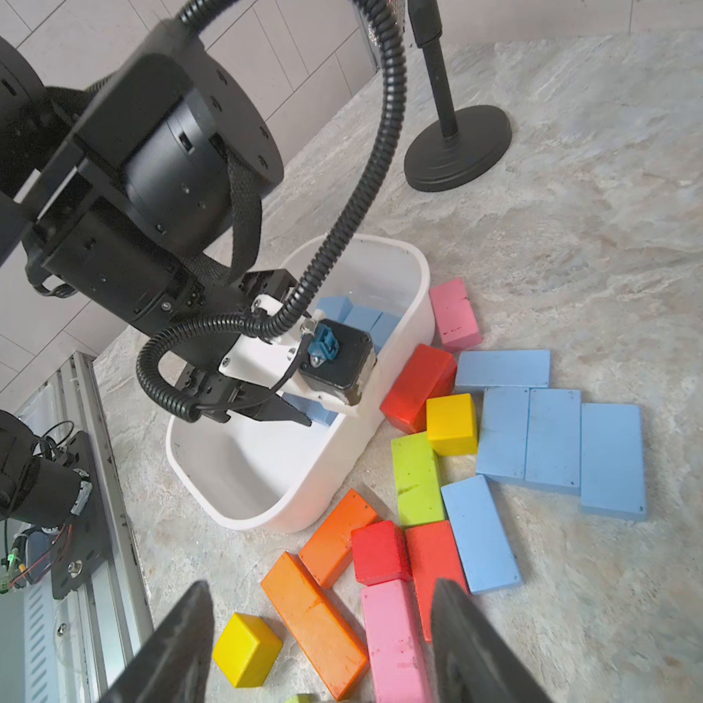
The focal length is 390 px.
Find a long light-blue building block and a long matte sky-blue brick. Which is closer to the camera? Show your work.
Long light-blue building block: pixel (555, 406), depth ≈ 25.8 cm
Long matte sky-blue brick: pixel (613, 472), depth ≈ 22.4 cm
Compare the depths: 22.4 < 25.8
Answer: long matte sky-blue brick
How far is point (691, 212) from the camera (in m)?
0.29
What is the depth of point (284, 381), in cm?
21.4
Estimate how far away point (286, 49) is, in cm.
64.8
